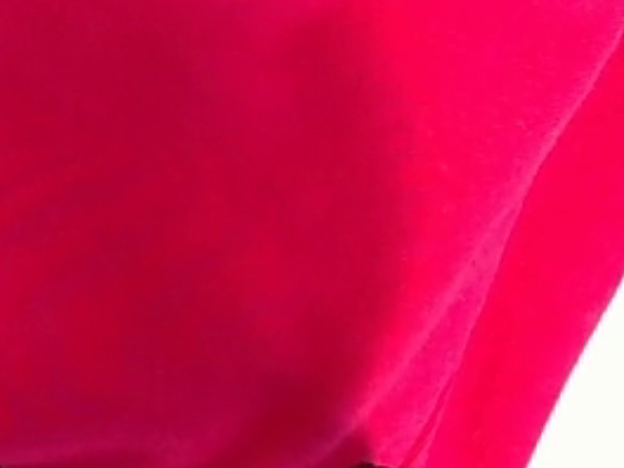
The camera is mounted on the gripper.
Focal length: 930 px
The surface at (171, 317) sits 5.4 inches from the camera.
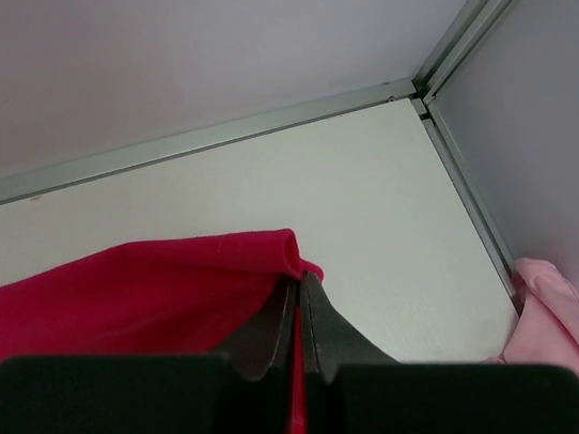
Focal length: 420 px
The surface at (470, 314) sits 16.2 inches from the camera.
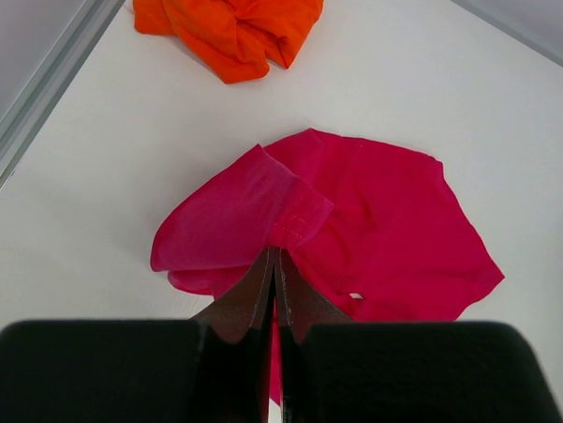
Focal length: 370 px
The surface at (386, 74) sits 20.5 inches from the camera.
